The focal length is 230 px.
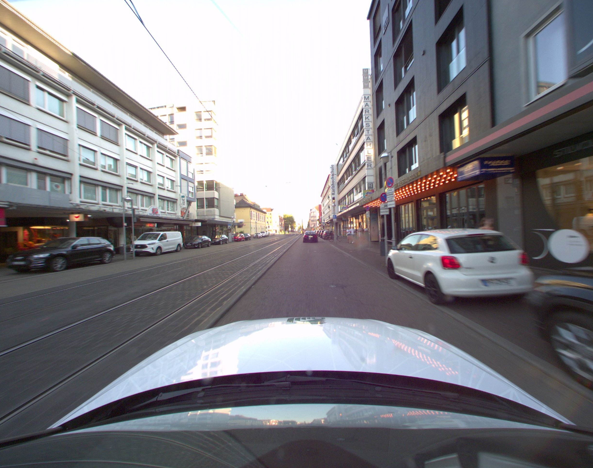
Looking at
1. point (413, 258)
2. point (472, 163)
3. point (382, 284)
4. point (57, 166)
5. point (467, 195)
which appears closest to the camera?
point (413, 258)

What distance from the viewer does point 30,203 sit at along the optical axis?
13848mm

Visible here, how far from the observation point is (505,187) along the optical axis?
24.3 ft

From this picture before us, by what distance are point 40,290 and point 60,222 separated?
16305 millimetres

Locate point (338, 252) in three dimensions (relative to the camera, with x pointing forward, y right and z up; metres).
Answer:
(15.97, 2.89, -1.28)

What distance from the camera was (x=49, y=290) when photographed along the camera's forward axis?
6.96m

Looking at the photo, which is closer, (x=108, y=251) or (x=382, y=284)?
(x=382, y=284)

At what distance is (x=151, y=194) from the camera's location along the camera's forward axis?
83.8 ft

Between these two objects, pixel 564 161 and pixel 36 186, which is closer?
pixel 564 161

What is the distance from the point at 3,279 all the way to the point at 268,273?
1146cm

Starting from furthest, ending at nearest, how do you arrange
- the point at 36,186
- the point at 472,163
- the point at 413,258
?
the point at 36,186, the point at 472,163, the point at 413,258

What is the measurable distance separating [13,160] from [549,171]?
25.4 metres

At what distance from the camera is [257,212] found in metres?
78.3

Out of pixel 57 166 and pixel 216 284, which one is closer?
pixel 216 284

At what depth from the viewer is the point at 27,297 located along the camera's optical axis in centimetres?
629

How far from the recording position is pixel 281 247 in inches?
813

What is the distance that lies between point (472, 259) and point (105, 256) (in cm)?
1835

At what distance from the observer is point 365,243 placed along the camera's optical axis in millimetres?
23100

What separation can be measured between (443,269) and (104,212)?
70.7 ft

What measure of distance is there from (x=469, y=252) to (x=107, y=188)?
2553cm

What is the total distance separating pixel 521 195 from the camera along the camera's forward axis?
6.93 m

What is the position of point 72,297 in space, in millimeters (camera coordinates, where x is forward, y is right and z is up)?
(5971, -5516, -1543)

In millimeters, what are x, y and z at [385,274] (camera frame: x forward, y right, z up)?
(7719, 2981, -1319)
